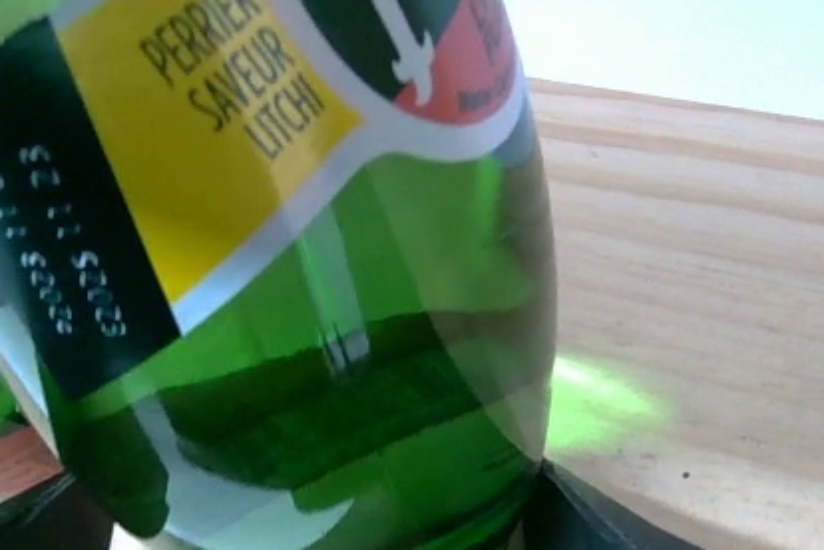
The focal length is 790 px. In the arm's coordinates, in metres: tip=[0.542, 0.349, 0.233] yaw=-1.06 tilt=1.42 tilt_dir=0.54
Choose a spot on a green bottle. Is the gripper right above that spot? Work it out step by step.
Green bottle: at (217, 148)
Going straight down, the gripper lands at: (314, 479)
Gap right in the image ~ 0.012 m, after correcting for the viewing angle (in raw pixels, the point is left of the landing spot)
Gap up in the image ~ -0.010 m, after correcting for the viewing angle (in raw pixels, the point is above the landing spot)
Image right, in the arm's axes = (cos(yaw), sin(yaw)) = (cos(-1.06), sin(-1.06)) = (0.489, -0.872)
Image up, in the arm's axes = (-sin(yaw), cos(yaw)) = (0.872, 0.489)
Move = gap right * image right + gap up * image up = 0.012 * (0.489, -0.872) + (-0.010) * (0.872, 0.489) = (-0.003, -0.015) m
Goal = tip + move = (0.542, 0.349) + (-0.003, -0.015) = (0.539, 0.334) m
Length of the move = sqrt((-0.003)**2 + (-0.015)**2) = 0.015 m
Lined up (within 0.02 m)? 0.015 < 0.02, so yes
